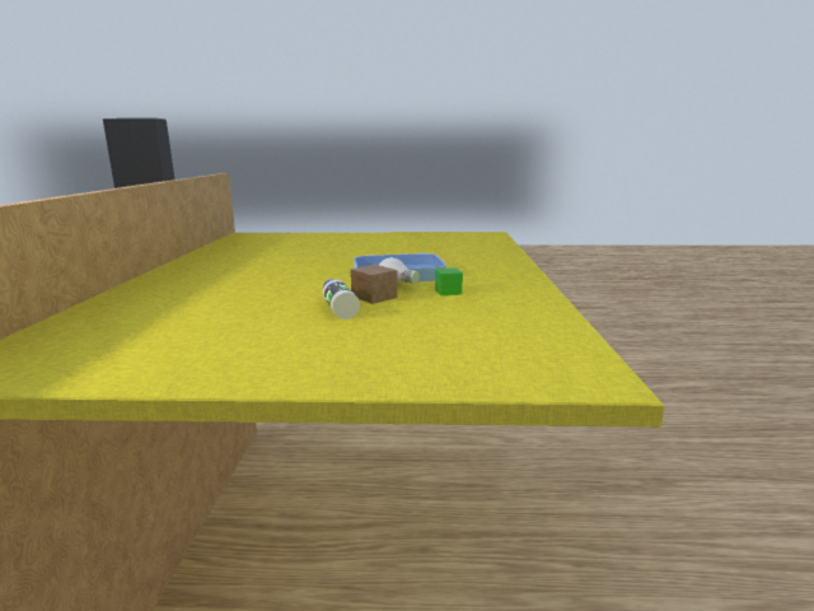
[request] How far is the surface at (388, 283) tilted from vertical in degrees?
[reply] 0
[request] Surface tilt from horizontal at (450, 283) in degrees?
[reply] 90
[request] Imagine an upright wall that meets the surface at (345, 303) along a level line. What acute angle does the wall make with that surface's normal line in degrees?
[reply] 90
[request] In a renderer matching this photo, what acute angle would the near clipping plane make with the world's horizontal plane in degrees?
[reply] 72
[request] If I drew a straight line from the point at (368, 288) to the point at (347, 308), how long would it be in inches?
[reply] 3.7
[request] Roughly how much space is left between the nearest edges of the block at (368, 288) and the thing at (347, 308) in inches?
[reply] 0.9
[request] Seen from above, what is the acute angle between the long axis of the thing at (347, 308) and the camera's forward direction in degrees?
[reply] 19
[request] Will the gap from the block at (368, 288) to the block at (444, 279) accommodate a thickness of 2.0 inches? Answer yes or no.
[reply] Yes
